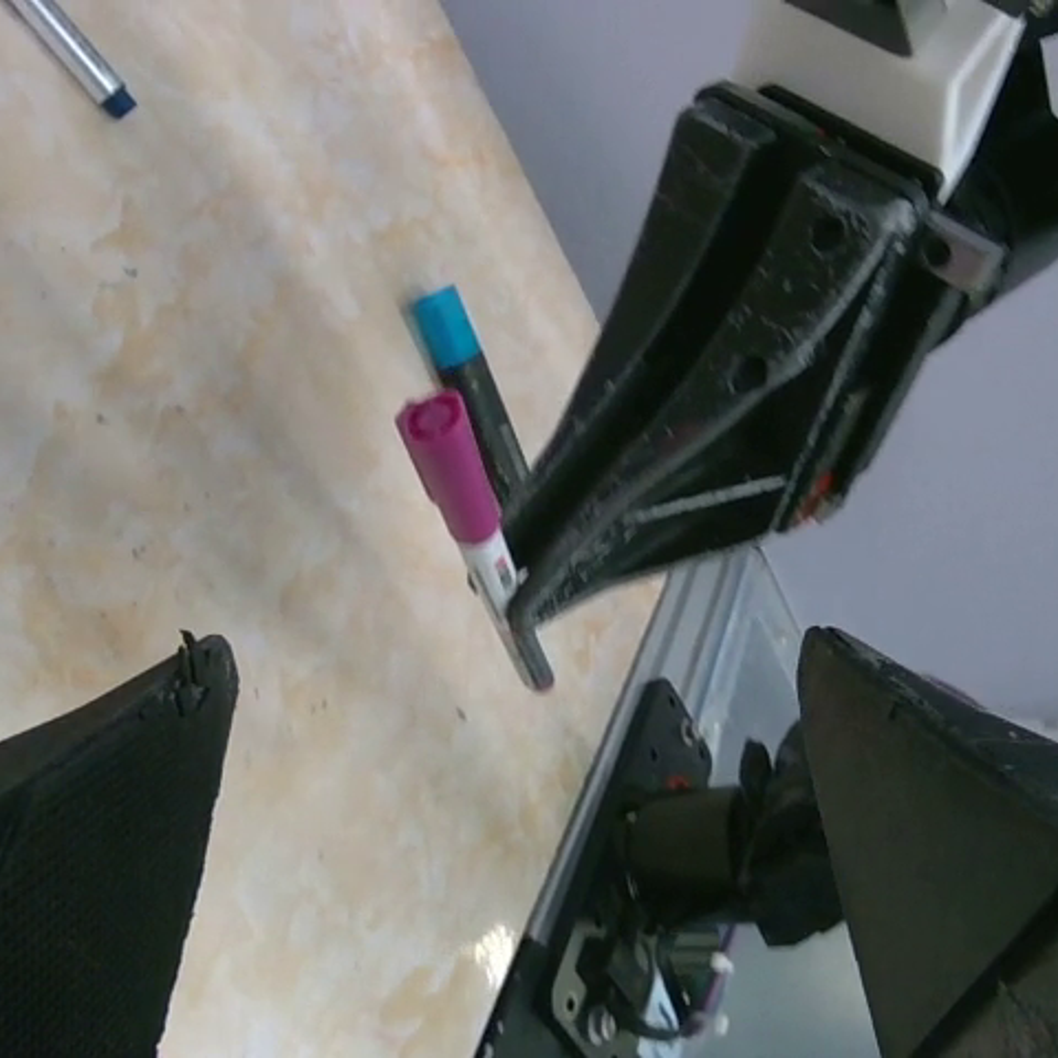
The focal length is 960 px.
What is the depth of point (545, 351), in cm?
52.1
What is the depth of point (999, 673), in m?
0.713
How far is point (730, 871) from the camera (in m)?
0.409
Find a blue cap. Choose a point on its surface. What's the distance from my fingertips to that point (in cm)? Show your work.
Where the fingertips would meet: at (522, 653), depth: about 14.9 cm
Blue cap: at (439, 314), depth: about 42.2 cm
Ahead = object depth - fingertip depth = 42.2 - 14.9 = 27.3 cm
Right of the fingertips: about -3.7 cm
Down from the fingertips: about -11.4 cm
Distance = sqrt(ahead^2 + right^2 + down^2) = sqrt(27.3^2 + (-3.7)^2 + (-11.4)^2) = 29.8 cm
